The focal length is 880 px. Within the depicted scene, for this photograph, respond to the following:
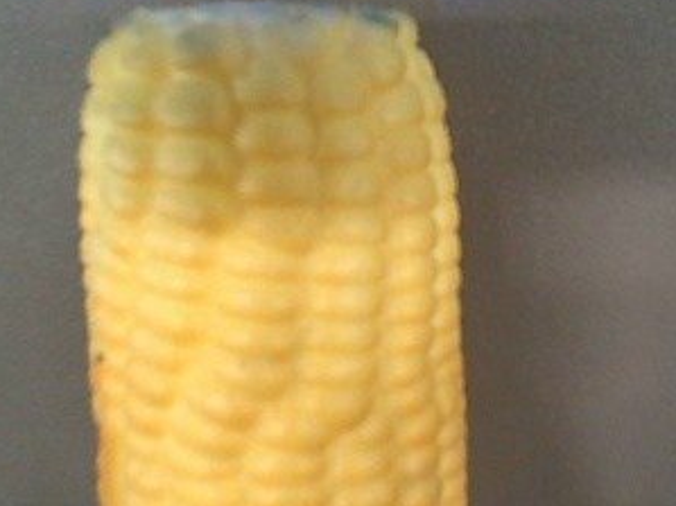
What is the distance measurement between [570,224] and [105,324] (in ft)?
0.213

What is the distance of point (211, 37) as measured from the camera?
92 millimetres

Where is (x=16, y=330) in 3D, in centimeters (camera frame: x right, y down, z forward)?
(-4.9, 1.2, 13.8)

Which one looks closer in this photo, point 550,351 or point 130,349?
point 130,349

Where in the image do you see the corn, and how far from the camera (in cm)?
(279, 419), 9.4 cm

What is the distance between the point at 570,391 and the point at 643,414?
0.49 inches

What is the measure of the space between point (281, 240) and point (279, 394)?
0.017 m

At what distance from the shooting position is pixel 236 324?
0.092 meters

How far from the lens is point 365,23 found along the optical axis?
0.313 feet

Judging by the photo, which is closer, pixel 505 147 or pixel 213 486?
pixel 213 486

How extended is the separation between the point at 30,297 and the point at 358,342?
64mm

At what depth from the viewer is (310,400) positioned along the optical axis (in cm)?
9.4

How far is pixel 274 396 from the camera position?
0.094 metres

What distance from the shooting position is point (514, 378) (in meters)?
0.132

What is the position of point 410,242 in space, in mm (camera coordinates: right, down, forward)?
(8, -1, 94)

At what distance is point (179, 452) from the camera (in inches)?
3.79

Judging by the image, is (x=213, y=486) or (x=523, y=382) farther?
(x=523, y=382)

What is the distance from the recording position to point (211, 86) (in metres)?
0.090
